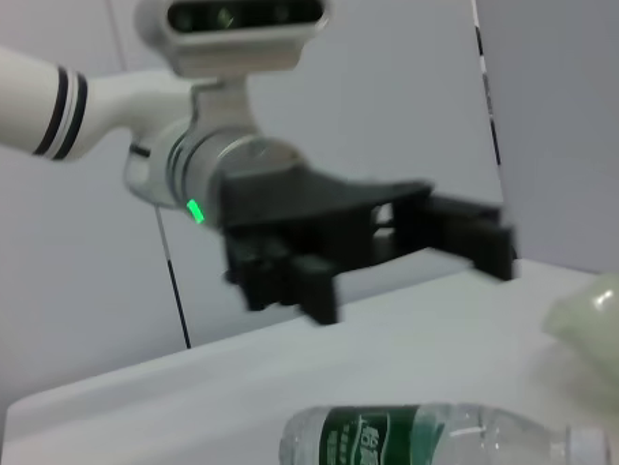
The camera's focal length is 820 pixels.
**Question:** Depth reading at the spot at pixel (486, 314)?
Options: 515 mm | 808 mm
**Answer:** 808 mm

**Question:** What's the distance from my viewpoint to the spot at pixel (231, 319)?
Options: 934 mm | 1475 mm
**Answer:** 934 mm

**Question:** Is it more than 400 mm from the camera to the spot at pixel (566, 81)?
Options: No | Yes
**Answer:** Yes

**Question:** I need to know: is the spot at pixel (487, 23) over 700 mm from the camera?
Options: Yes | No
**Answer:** Yes

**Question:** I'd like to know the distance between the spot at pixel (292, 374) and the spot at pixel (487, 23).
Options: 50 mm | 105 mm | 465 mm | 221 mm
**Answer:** 465 mm

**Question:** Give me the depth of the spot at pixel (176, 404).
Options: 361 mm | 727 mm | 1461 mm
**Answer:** 727 mm

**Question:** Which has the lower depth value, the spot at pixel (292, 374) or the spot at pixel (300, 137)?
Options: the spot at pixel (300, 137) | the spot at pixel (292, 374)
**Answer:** the spot at pixel (292, 374)

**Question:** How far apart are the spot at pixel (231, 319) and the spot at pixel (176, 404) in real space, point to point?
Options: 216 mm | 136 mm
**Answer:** 216 mm

